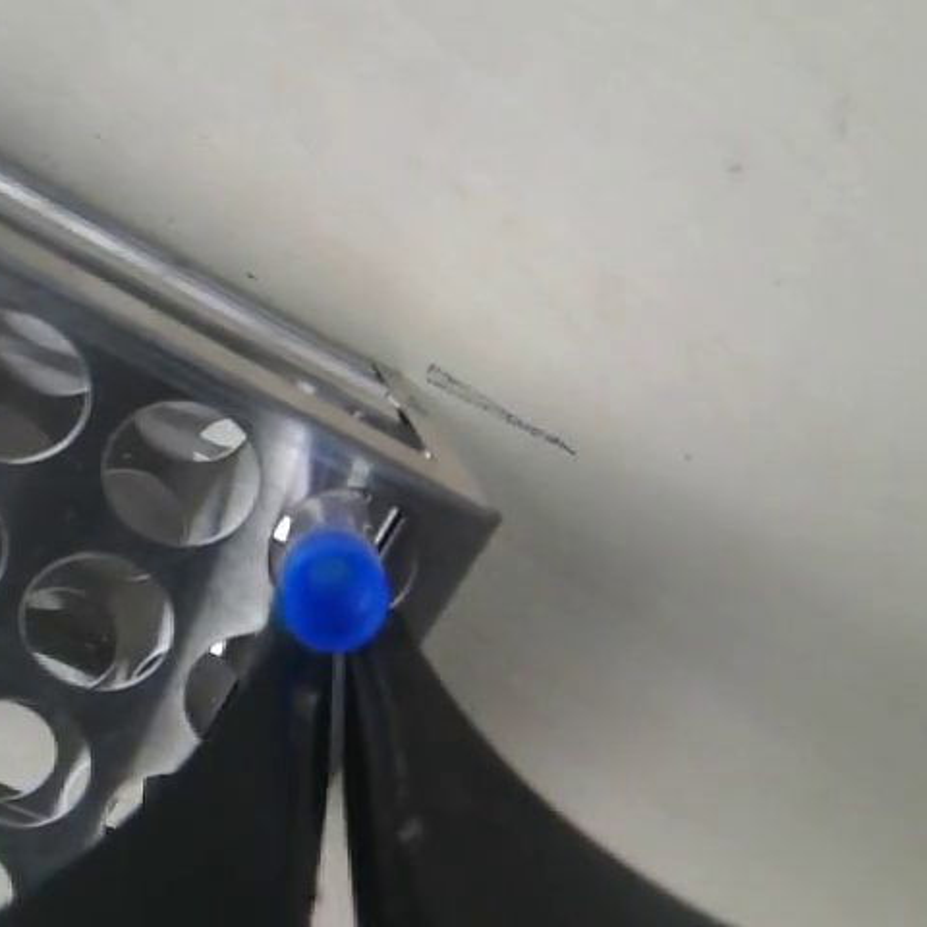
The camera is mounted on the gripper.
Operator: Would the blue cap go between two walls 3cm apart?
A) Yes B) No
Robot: A
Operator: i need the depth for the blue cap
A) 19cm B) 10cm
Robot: B
